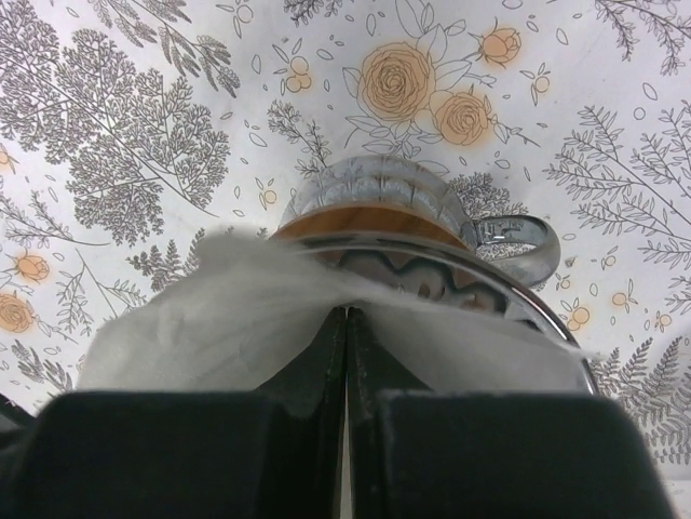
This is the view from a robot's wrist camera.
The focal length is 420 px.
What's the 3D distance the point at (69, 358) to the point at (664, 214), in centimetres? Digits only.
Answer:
38.5
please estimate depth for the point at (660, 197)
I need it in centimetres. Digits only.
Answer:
23.7
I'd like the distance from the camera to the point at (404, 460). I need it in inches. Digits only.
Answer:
1.2
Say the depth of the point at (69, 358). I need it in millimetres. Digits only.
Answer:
285
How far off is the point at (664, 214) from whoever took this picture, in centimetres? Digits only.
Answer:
24.0
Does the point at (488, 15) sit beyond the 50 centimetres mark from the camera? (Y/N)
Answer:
N
